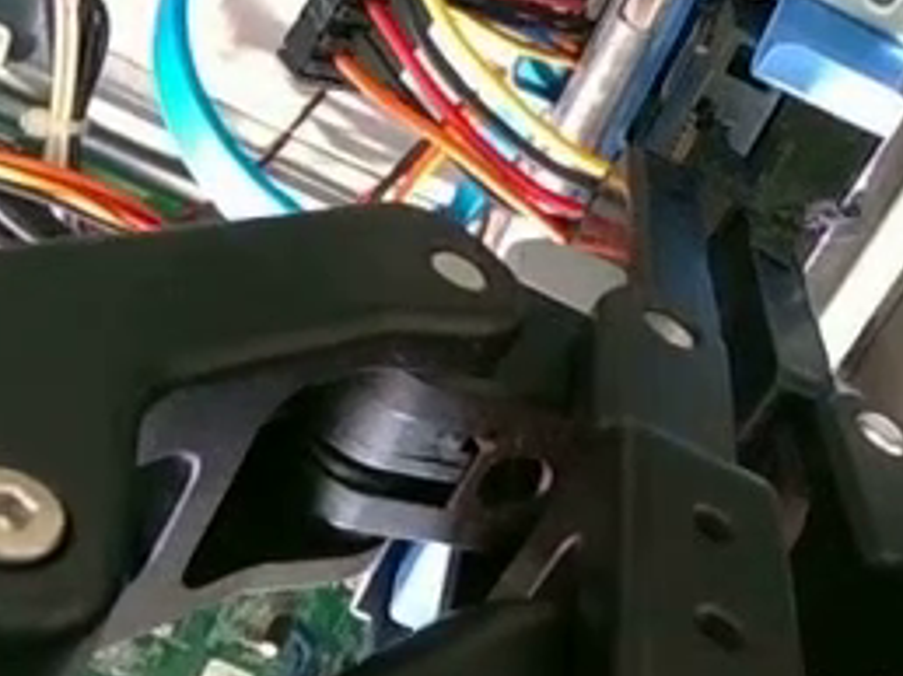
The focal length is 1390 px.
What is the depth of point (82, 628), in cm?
6.8
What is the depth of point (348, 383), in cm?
10.3
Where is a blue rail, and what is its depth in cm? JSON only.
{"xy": [817, 40], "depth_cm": 14.8}
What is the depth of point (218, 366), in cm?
8.8
